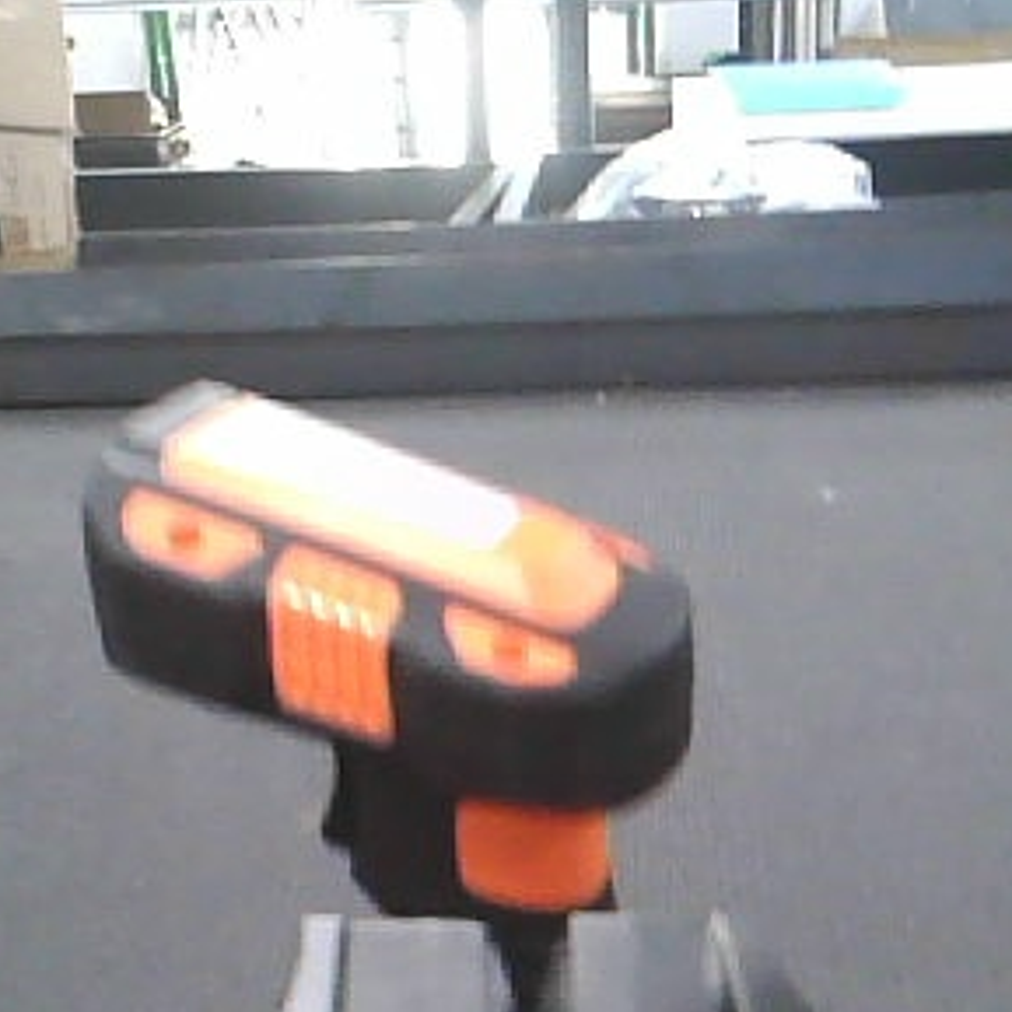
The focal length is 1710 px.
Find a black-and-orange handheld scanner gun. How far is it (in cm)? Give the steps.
Pixel: (488, 649)
Edges: (89, 564), (662, 780)
Span in the image = sqrt((662 - 89)**2 + (780 - 564)**2) = 612 px
Physical span ~ 10.1 cm
Depth = focal length * physical span / span in the image = 1710 * 10.1 / 612 = 28.2 cm
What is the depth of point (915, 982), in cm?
45.2
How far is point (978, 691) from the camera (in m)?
0.602
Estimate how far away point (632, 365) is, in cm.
95.4
